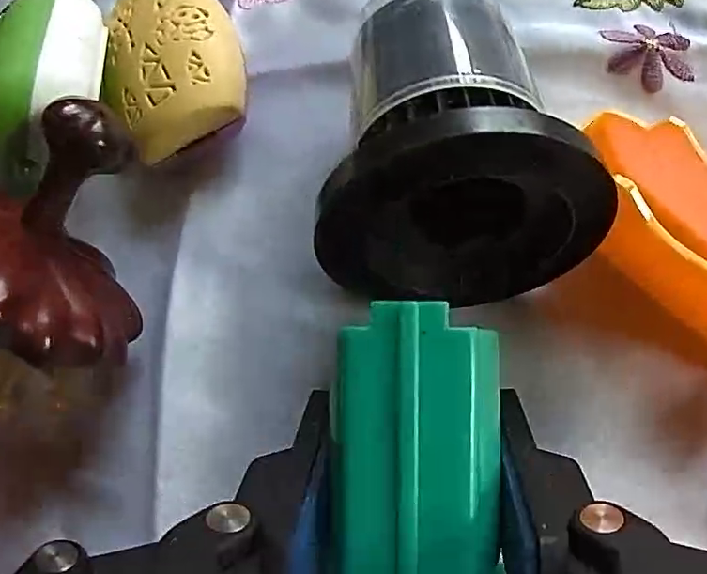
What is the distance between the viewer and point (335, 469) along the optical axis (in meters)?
0.095

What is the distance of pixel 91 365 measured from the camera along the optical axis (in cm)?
10.9

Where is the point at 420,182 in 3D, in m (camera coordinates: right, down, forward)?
(0.011, -0.017, 0.094)

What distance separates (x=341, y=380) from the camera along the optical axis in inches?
3.72

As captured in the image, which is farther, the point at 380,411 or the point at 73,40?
the point at 73,40

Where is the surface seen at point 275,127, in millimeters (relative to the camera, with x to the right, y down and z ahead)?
(-22, -43, 154)

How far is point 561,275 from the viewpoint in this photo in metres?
0.118

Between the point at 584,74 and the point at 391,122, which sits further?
the point at 584,74

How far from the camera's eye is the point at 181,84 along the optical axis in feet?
0.452

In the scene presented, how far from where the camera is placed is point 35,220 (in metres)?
0.112

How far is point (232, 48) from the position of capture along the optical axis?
14.6cm

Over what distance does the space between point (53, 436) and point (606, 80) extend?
0.177 m

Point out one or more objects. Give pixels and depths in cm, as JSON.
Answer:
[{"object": "orange clip", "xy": [696, 240], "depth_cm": 10.1}, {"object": "green-white toy", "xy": [30, 80], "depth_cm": 11.8}, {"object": "brown wooden massager", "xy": [20, 278], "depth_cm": 9.8}, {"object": "tan egg", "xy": [170, 62], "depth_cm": 13.9}]

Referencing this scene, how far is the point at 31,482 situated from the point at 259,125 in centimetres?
11.6

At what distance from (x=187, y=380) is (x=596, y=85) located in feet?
0.433

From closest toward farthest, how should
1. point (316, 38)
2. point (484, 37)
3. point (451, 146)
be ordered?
point (451, 146) < point (484, 37) < point (316, 38)

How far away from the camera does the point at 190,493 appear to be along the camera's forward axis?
0.123 metres

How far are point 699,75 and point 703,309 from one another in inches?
3.07
